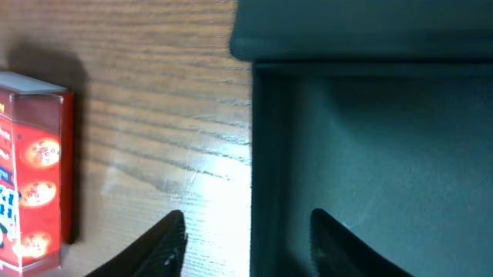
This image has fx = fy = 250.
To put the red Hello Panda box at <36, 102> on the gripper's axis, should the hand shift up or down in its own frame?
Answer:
Up
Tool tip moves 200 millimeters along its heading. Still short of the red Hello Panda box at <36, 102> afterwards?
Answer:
No
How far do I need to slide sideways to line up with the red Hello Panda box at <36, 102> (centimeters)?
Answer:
Left by 12.9 centimeters
